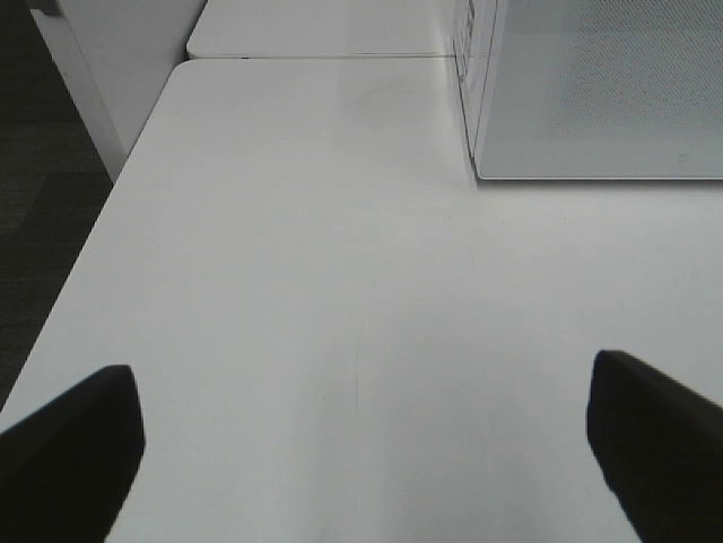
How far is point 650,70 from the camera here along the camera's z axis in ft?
1.449

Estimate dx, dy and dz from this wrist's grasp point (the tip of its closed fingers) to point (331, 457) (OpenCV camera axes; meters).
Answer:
(-0.018, 0.104, 0.240)

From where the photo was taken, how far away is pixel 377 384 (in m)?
0.396

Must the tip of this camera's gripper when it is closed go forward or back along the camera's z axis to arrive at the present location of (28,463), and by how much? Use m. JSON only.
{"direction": "back", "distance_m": 0.038}

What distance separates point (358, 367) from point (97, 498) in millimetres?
310

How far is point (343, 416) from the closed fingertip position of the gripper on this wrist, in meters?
0.272

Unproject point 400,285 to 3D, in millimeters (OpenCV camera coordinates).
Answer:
(34, 32, 457)

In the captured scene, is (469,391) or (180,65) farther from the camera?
(180,65)

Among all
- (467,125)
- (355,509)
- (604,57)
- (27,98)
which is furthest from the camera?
(27,98)

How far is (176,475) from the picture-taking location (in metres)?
0.355

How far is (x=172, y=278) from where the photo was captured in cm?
46.8

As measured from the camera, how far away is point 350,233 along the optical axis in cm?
49.9

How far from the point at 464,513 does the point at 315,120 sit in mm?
427

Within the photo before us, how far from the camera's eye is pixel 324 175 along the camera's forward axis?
1.820 feet

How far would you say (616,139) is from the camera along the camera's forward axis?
1.607 feet

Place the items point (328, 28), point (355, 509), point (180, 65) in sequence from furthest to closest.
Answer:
1. point (328, 28)
2. point (180, 65)
3. point (355, 509)

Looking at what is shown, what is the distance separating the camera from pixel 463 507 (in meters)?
0.338

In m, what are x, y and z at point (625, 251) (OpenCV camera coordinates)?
(0.226, 0.004, 0.477)

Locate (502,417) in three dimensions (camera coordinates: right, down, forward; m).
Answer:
(0.096, 0.115, 0.377)

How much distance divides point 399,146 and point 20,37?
2346mm

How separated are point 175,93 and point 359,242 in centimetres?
32.7

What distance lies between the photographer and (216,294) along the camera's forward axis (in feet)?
1.491

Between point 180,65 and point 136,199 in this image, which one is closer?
point 136,199

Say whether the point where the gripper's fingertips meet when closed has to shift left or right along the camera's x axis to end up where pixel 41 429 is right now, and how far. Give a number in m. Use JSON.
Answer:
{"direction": "left", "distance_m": 0.051}

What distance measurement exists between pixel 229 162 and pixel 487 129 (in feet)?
0.851

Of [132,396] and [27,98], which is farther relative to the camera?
[27,98]

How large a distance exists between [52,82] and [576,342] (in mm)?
2191
